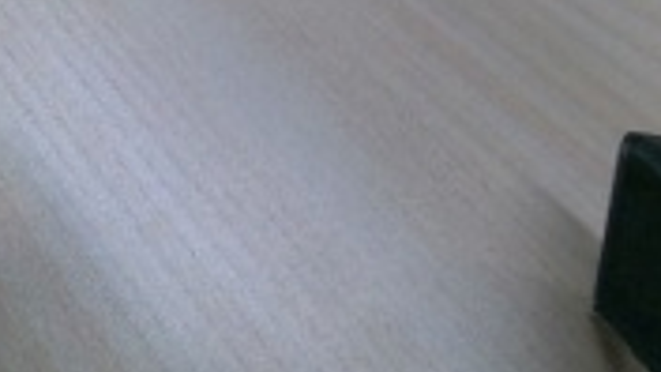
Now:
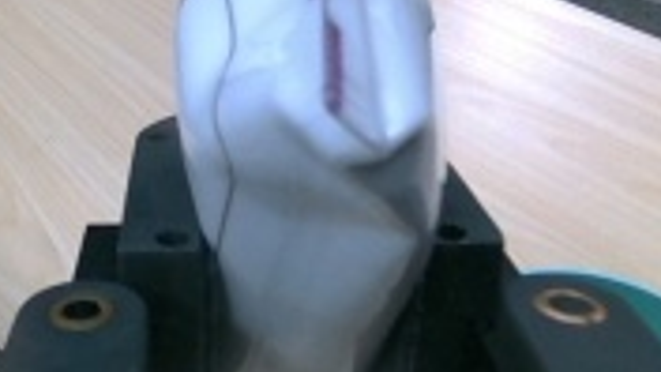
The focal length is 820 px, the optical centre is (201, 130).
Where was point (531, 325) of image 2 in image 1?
on the gripper
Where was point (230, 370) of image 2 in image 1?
moved
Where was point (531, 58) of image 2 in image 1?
out of view
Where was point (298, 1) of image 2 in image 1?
out of view
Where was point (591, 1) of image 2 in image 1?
out of view
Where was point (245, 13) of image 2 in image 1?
out of view
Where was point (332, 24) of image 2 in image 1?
out of view
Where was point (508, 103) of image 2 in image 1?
out of view
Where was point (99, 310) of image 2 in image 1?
on the gripper
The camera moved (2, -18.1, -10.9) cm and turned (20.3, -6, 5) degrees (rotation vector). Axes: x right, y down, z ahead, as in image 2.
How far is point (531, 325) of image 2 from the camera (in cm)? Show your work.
Match in image 1: it moves with the camera, so can't triangulate
Estimated depth ≈ 6.9 cm
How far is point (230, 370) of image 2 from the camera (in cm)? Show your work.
Match in image 1: it moved, so can't triangulate
Estimated depth ≈ 8.7 cm
